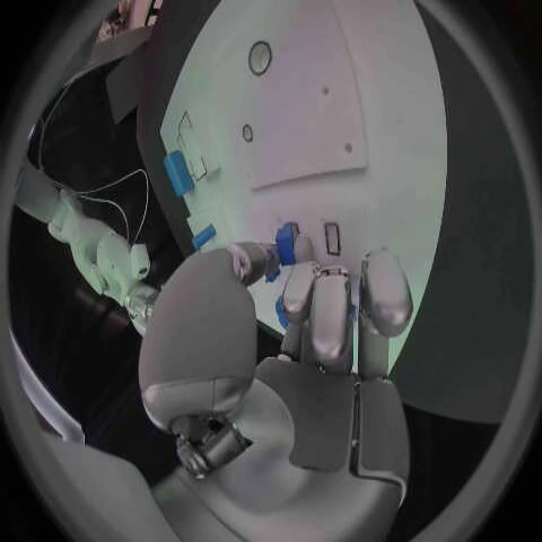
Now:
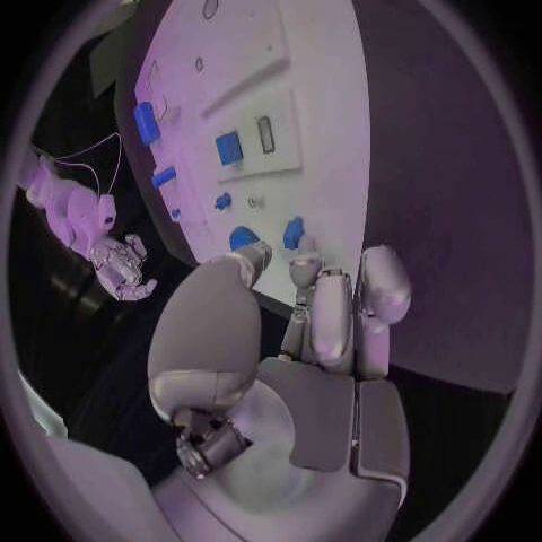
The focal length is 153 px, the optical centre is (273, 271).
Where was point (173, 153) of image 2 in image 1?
[211, 210]
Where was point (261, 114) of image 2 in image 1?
[329, 219]
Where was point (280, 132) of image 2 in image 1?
[348, 241]
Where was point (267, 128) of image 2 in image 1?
[334, 233]
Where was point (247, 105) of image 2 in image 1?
[312, 201]
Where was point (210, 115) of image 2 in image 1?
[261, 192]
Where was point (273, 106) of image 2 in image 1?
[344, 214]
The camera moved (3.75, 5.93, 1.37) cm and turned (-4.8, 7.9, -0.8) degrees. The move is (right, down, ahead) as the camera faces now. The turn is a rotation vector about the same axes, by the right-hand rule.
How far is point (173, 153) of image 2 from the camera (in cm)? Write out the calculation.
Same point in image 1: (211, 210)
Lens distortion: too large to triangulate
Depth ≈ 19.0 cm
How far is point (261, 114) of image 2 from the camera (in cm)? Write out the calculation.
Same point in image 1: (329, 219)
Lens distortion: too large to triangulate
Depth ≈ 9.8 cm
